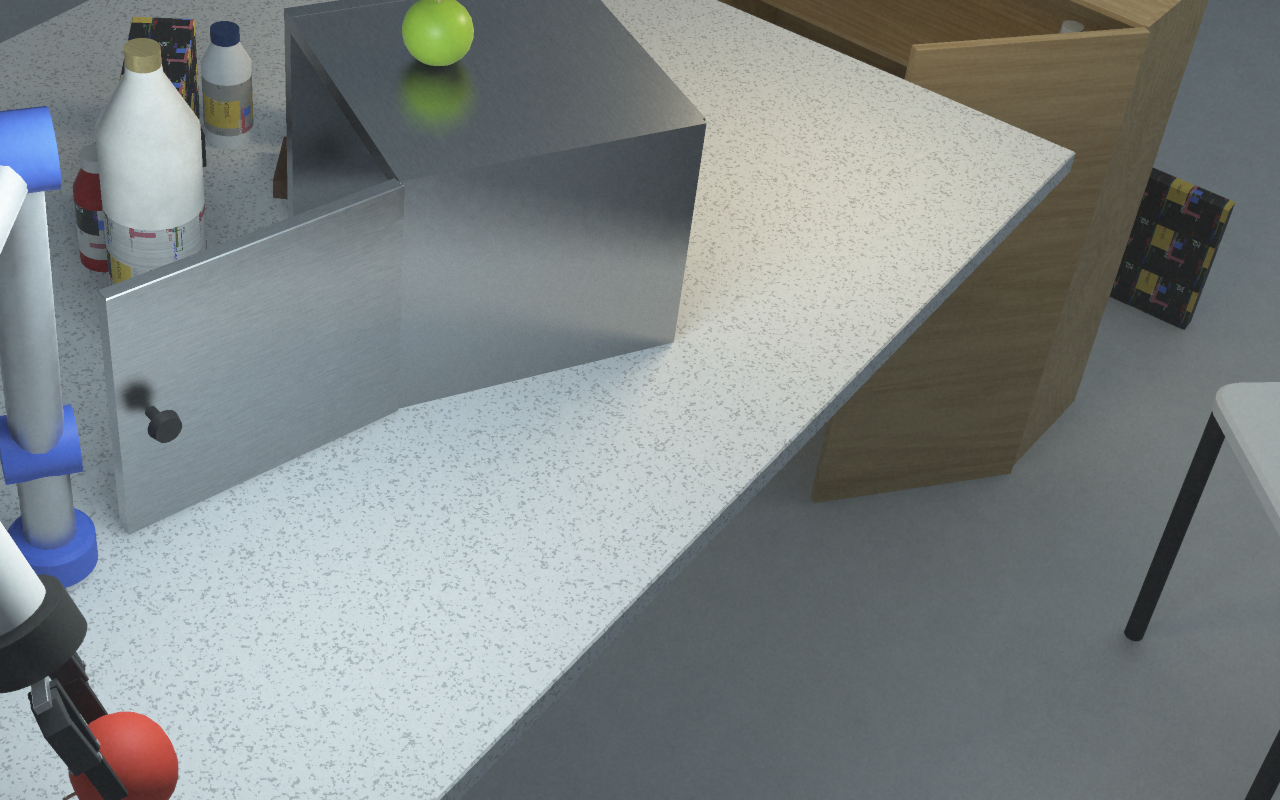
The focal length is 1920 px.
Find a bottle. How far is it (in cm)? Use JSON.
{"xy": [227, 88], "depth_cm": 199.2}
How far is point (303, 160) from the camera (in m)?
1.878
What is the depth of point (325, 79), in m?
1.715
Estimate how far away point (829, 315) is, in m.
1.930
